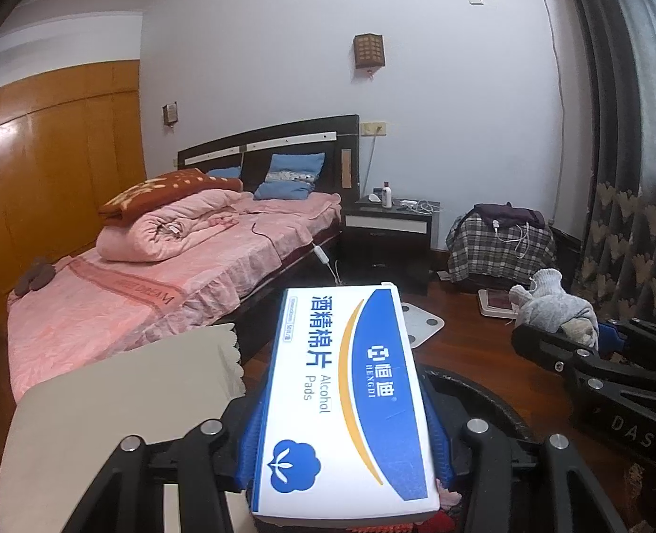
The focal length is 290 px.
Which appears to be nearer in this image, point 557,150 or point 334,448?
point 334,448

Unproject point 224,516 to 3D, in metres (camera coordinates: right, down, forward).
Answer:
(-0.024, 0.052, 0.041)

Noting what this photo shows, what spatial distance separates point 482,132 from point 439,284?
3.193 feet

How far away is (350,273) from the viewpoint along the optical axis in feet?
5.611

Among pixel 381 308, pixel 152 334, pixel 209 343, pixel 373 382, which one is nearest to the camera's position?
pixel 373 382

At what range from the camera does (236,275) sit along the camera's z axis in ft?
3.640

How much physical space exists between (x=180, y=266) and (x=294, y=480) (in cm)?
114.0

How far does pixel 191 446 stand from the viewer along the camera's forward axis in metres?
0.061

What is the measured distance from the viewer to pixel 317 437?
0.078 meters

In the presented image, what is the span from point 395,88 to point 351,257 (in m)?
1.104

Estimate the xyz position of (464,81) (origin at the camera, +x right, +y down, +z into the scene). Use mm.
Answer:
(777, -1126, 1319)

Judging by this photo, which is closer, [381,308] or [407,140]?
[381,308]

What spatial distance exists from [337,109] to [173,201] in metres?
1.200

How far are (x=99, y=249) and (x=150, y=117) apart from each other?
2.284 m

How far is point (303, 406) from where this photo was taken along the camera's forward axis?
0.287 ft

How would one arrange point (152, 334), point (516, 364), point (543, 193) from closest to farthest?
point (152, 334)
point (516, 364)
point (543, 193)

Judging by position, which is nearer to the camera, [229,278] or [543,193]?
[229,278]

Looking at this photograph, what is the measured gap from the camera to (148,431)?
1.027 feet

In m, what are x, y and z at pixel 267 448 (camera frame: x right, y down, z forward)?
(-0.020, 0.055, 0.075)

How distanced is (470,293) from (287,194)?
1244 millimetres

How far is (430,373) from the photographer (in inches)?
14.60

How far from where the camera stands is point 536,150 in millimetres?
1267

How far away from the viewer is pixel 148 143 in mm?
2764
